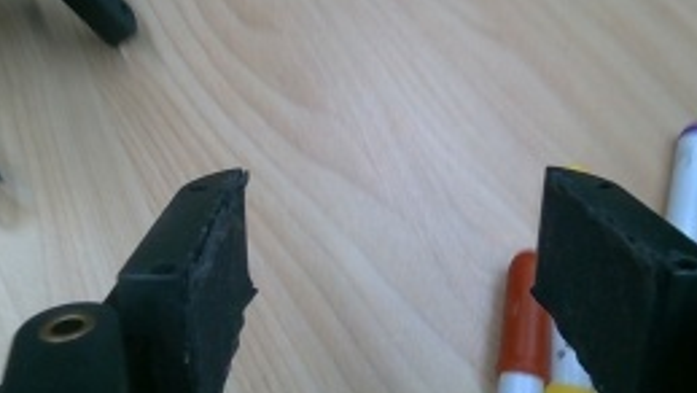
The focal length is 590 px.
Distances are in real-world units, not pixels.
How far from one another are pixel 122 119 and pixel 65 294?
7.5 cm

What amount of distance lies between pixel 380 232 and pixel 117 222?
0.100 meters

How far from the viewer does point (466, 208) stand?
23.7 cm

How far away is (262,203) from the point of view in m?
0.229

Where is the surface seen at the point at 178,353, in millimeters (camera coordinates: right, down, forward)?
(-20, 19, 71)

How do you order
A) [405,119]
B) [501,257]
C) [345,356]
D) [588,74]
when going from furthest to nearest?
[588,74], [405,119], [501,257], [345,356]

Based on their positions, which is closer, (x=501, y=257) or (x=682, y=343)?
(x=682, y=343)

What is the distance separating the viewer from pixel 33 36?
0.255 metres

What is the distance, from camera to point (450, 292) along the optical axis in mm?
220

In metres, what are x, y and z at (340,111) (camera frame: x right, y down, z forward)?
(-0.004, -0.037, 0.254)

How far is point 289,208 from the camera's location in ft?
0.752

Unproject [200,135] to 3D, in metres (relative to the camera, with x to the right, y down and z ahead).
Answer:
(-0.061, -0.025, 0.240)

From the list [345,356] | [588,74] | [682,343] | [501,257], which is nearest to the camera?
[682,343]

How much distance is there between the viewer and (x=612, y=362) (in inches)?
3.18

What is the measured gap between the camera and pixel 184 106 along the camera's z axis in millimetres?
246

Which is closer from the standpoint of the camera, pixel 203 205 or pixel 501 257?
pixel 203 205

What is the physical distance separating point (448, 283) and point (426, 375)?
1.38 inches

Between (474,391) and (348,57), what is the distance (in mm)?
153

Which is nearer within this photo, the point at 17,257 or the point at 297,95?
the point at 17,257

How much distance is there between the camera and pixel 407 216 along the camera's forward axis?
0.233 meters

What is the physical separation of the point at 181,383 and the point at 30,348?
18 mm

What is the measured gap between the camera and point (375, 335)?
0.687 ft

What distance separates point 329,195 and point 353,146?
0.084 feet
